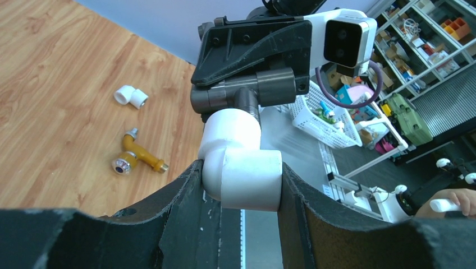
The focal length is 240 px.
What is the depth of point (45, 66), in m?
0.488
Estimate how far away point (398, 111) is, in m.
3.952
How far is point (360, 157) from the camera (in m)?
3.305
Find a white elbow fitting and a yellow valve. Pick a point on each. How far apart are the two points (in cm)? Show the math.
White elbow fitting: pixel (128, 94), depth: about 53.5 cm
Yellow valve: pixel (134, 153), depth: about 47.0 cm
Gap across the image: about 13.3 cm
Depth gap = 53.5 - 47.0 = 6.5 cm
Distance = sqrt(gap across the image^2 + depth gap^2) = sqrt(13.3^2 + 6.5^2) = 14.8 cm
